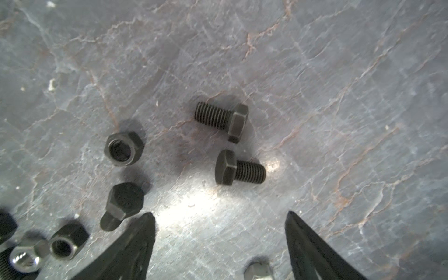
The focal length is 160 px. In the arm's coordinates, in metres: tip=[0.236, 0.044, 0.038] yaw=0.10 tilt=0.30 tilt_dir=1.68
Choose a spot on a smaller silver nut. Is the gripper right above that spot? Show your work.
Smaller silver nut: at (257, 267)
Spot straight below the gripper: (218, 195)
Offset right in the image ≈ 0.033 m
Offset up in the image ≈ -0.061 m
Image right, in the arm's axes = (cos(yaw), sin(yaw)) = (cos(0.10), sin(0.10)) = (0.995, 0.100)
Image up, in the arm's axes = (-sin(yaw), cos(yaw)) = (-0.100, 0.995)
Move = offset right × image right + offset up × image up = 0.033 × (0.995, 0.100) + (-0.061) × (-0.100, 0.995) = (0.039, -0.057) m
Goal = tip + move = (0.236, 0.044) + (0.039, -0.057) = (0.275, -0.013) m
Distance to move = √(0.039² + (-0.057)²) = 0.069 m
Lined up (within 0.02 m)? 0.069 ≥ 0.02, so no
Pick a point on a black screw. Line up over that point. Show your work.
Black screw: at (227, 120)
Spot straight below the gripper: (218, 195)
Offset right in the image ≈ 0.006 m
Offset up in the image ≈ 0.057 m
Image right, in the arm's axes = (cos(yaw), sin(yaw)) = (cos(0.10), sin(0.10)) = (0.995, 0.100)
Image up, in the arm's axes = (-sin(yaw), cos(yaw)) = (-0.100, 0.995)
Move = offset right × image right + offset up × image up = 0.006 × (0.995, 0.100) + 0.057 × (-0.100, 0.995) = (0.000, 0.057) m
Goal = tip + move = (0.236, 0.044) + (0.000, 0.057) = (0.236, 0.101) m
Distance to move = √(0.000² + 0.057²) = 0.057 m
Already lined up (within 0.02 m)? 0.057 ≥ 0.02, so no
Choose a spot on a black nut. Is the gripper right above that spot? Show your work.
Black nut: at (123, 150)
Spot straight below the gripper: (218, 195)
Offset right in the image ≈ -0.067 m
Offset up in the image ≈ 0.037 m
Image right, in the arm's axes = (cos(yaw), sin(yaw)) = (cos(0.10), sin(0.10)) = (0.995, 0.100)
Image up, in the arm's axes = (-sin(yaw), cos(yaw)) = (-0.100, 0.995)
Move = offset right × image right + offset up × image up = -0.067 × (0.995, 0.100) + 0.037 × (-0.100, 0.995) = (-0.070, 0.030) m
Goal = tip + move = (0.236, 0.044) + (-0.070, 0.030) = (0.166, 0.074) m
Distance to move = √((-0.070)² + 0.030²) = 0.076 m
Lined up (within 0.02 m)? 0.076 ≥ 0.02, so no
